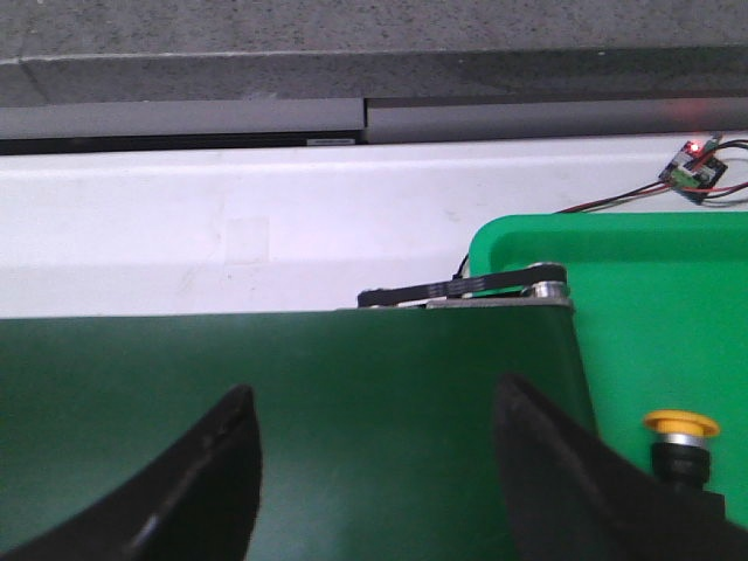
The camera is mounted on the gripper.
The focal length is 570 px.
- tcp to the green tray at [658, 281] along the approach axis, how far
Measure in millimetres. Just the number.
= 261
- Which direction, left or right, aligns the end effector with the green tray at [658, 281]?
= right
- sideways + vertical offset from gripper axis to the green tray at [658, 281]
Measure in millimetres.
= right 187, down 73
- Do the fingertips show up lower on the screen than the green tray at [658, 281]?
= yes
